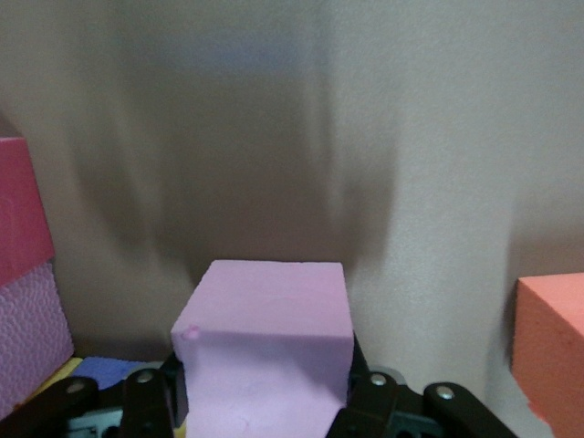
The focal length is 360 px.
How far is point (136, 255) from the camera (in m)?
0.177
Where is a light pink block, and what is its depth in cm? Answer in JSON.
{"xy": [266, 350], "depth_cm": 11.5}
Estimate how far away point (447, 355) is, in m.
0.183
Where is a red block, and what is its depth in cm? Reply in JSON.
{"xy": [20, 208], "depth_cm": 16.0}
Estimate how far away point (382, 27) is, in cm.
13.8
